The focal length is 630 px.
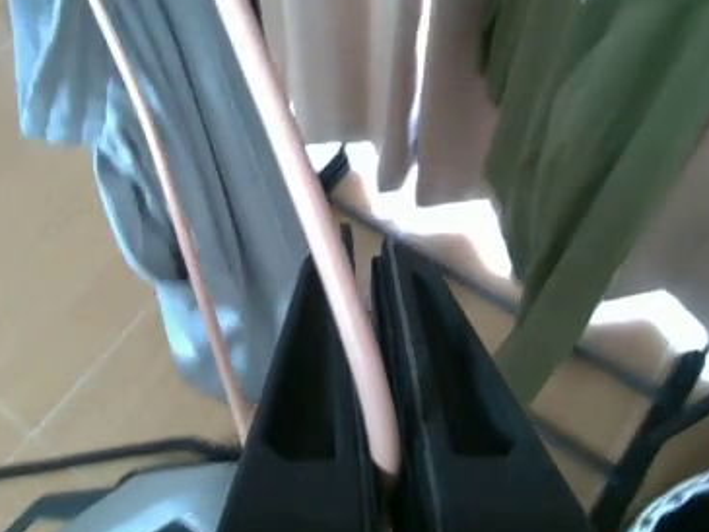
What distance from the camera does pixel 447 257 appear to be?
3.830 ft

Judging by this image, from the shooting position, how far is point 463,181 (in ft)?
3.69

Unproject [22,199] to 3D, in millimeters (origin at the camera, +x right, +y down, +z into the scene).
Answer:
(-649, -131, 1196)

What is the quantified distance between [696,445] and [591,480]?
0.559 ft

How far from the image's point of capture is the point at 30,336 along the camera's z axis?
1.08 metres

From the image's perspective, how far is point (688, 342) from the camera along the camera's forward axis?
1074 mm

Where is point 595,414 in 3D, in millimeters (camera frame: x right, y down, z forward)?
(387, 241, 1036)

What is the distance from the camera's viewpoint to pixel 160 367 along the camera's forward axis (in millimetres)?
1050

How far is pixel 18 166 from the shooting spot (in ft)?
4.02

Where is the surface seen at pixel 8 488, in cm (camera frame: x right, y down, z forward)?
(-56.7, 36.4, 98.5)

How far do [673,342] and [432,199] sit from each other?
0.47 metres

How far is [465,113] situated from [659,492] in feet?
2.12

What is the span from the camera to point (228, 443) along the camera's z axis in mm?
999

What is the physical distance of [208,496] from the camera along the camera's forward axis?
0.75 metres

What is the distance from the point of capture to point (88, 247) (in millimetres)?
1144

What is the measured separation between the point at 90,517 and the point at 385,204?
28.80 inches

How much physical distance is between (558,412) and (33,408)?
87.6cm

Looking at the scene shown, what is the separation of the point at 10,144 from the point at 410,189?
81.4cm
